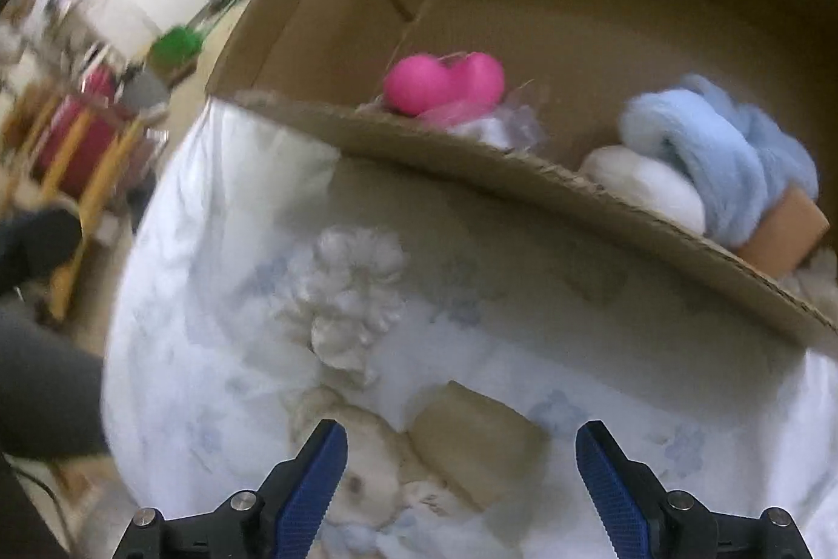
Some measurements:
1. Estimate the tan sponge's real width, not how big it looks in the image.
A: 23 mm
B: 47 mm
B
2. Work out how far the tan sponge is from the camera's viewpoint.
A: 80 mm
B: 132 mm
B
